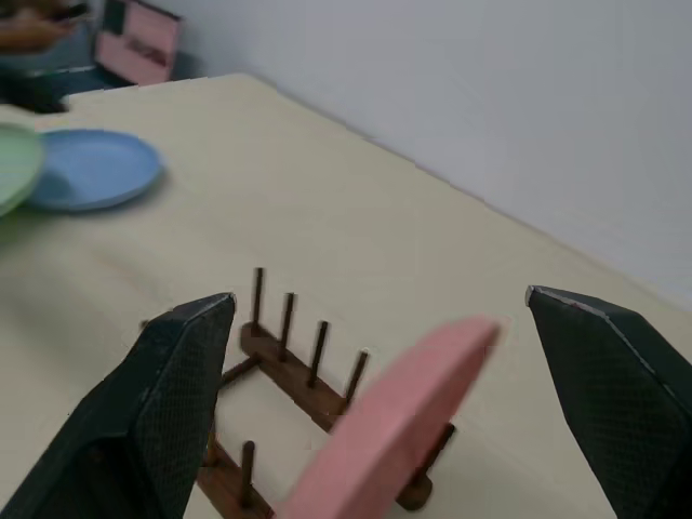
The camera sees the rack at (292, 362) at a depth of 34.6 centimeters.
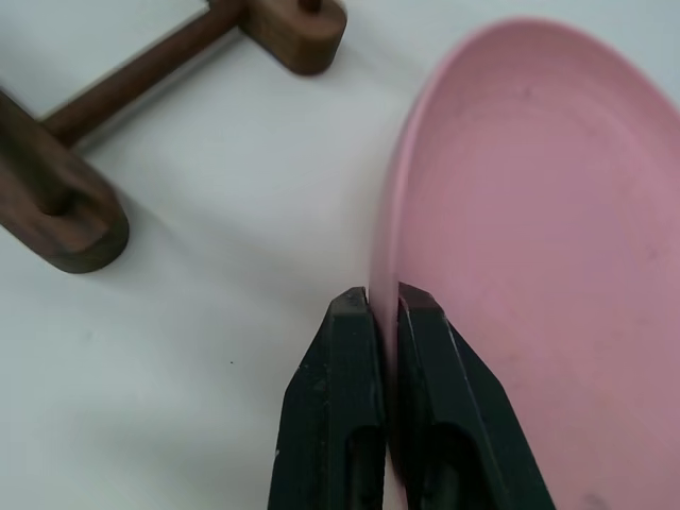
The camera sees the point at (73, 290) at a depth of 12.4 centimeters.
